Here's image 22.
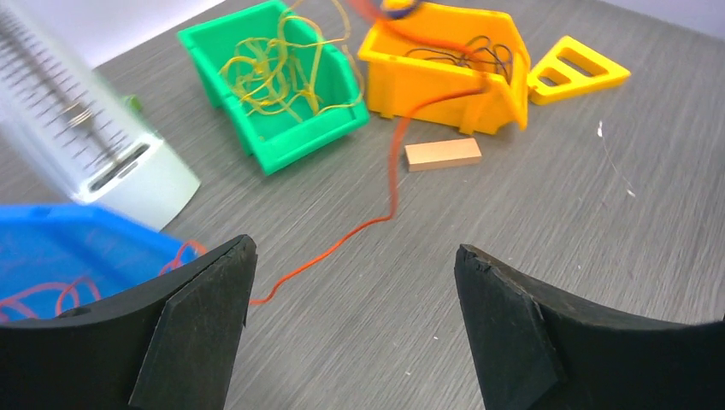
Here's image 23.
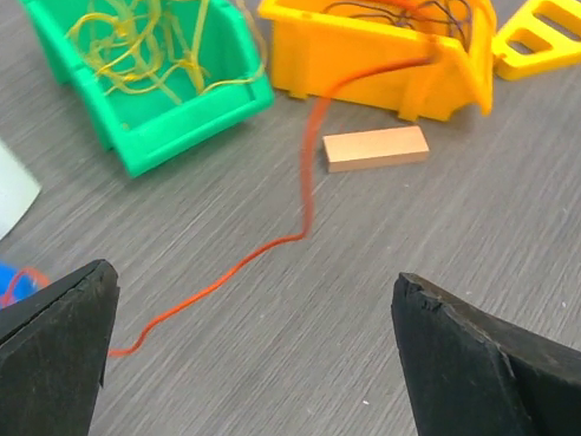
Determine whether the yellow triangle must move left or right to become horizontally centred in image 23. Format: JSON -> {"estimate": "left"}
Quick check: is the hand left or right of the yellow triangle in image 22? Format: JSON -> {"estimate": "left"}
